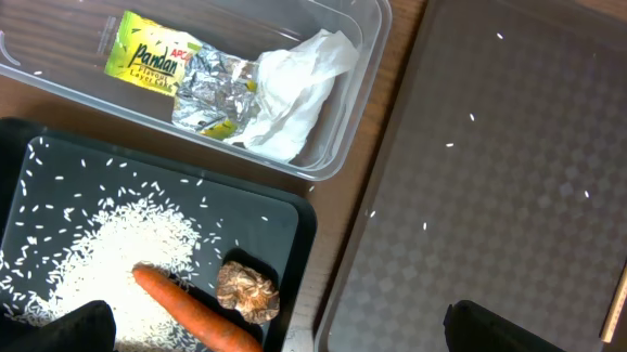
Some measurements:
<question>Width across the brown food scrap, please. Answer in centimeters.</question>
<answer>3.7 centimetres</answer>
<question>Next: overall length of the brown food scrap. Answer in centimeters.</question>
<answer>6.1 centimetres</answer>
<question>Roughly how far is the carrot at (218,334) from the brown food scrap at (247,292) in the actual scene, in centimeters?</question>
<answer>4.3 centimetres</answer>
